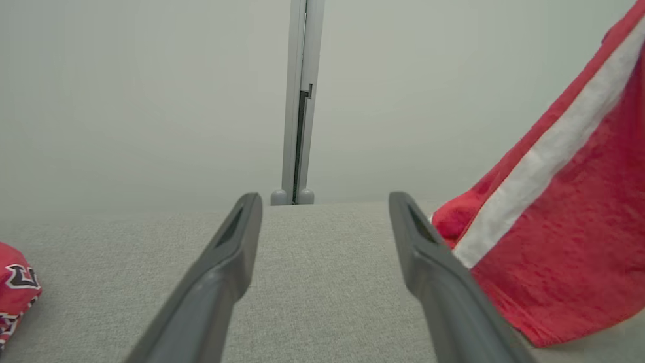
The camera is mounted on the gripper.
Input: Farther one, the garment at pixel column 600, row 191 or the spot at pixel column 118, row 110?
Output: The spot at pixel column 118, row 110
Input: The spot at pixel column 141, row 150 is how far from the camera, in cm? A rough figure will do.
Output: 69 cm
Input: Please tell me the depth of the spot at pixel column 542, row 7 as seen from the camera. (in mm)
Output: 775 mm
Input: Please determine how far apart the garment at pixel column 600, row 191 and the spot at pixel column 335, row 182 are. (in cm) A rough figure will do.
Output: 63 cm
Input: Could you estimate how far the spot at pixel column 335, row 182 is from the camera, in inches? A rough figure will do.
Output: 33 in
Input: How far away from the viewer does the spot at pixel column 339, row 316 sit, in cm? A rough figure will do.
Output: 27 cm
